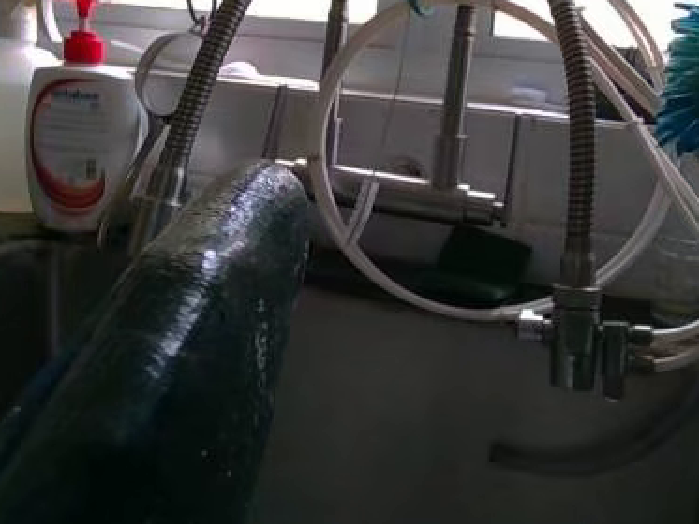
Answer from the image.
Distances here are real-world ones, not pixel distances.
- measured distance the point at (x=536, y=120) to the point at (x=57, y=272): 16.1 inches
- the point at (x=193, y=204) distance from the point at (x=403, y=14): 18.0 inches
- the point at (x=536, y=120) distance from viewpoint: 20.5 inches
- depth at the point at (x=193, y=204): 3.4 inches
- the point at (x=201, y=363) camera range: 2.6 inches
